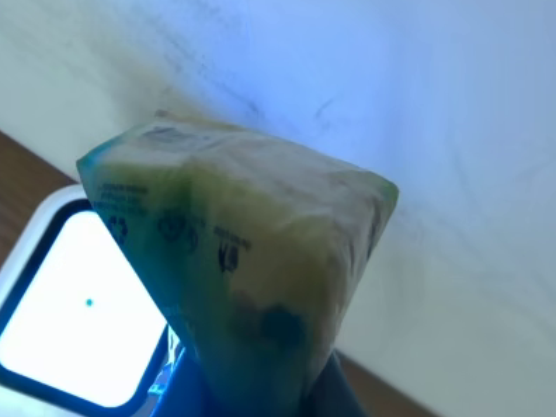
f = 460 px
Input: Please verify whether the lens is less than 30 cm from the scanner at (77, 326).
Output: yes
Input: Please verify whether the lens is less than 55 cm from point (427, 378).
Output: yes
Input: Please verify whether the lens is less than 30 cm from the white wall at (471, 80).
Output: yes
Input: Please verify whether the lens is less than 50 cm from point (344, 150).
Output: yes
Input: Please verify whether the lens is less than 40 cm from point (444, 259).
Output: yes
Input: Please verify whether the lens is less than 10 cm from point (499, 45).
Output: no
